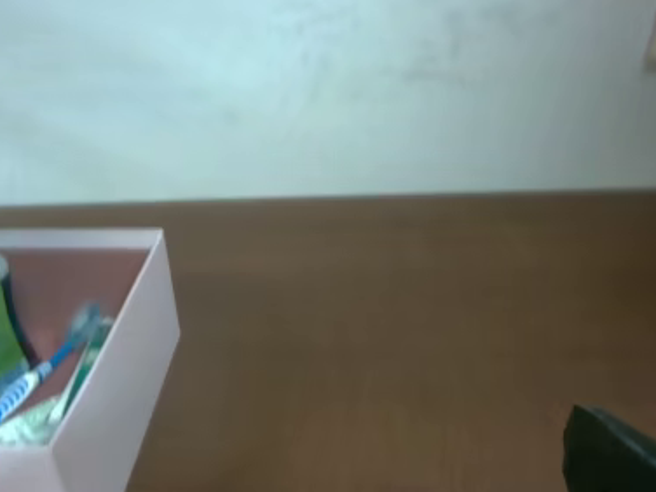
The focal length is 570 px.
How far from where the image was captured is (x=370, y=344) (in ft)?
1.398

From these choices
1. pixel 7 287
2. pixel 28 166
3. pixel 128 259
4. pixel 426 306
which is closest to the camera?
pixel 7 287

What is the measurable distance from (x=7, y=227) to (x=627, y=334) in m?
0.595

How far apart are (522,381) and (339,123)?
1.073 ft

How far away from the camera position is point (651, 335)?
0.436m

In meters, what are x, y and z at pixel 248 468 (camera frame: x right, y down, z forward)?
(-0.047, 0.129, 0.327)

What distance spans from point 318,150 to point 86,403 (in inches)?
16.50

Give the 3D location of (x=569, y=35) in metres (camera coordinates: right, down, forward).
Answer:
(0.230, -0.202, 0.567)

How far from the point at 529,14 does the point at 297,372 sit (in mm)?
405

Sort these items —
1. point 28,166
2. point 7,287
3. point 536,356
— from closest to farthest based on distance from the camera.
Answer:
point 7,287 < point 536,356 < point 28,166

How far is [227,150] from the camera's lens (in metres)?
0.617

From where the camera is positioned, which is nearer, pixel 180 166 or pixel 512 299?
pixel 512 299

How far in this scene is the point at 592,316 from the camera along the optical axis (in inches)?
17.97

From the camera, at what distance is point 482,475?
32.9 cm

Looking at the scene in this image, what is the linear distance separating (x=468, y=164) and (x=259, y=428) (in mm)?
399

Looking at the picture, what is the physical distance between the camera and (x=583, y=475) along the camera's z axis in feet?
0.294

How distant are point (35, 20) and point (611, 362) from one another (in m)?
0.590

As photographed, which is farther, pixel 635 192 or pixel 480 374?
pixel 635 192

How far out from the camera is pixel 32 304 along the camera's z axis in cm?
41.7

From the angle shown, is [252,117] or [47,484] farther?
[252,117]

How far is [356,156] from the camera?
0.625 metres

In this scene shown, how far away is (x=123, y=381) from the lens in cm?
30.5

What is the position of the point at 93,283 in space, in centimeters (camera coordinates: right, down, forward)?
(-17.5, 2.8, 40.4)
